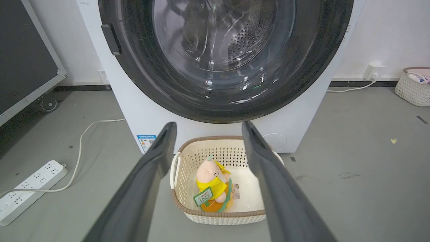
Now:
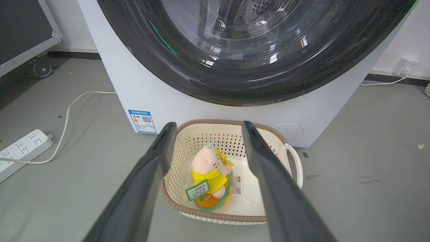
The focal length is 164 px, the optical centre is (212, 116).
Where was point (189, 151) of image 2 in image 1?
[192, 165]
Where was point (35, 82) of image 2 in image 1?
[42, 116]
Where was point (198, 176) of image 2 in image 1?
[202, 185]
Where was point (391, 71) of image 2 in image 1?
[362, 76]
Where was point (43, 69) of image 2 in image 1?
[50, 104]
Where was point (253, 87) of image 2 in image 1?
[239, 108]
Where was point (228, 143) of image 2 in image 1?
[225, 155]
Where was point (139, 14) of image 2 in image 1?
[148, 64]
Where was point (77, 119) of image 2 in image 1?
[87, 147]
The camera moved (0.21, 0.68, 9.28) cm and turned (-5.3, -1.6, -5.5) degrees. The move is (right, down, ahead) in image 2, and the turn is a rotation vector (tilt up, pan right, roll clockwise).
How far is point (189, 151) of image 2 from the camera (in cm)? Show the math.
Match in image 1: (192, 165)
Lens distortion: small
Without the rotation = (192, 165) rotated by (5.3, 1.6, 5.5) degrees = (193, 147)
Disparity in x = 193 − 189 = 4 px, too small to triangulate
Depth by eye ≈ 49.1 cm
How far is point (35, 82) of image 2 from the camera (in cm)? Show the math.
Match in image 1: (42, 116)
Lens distortion: too large to triangulate
Depth by eye ≈ 84.6 cm
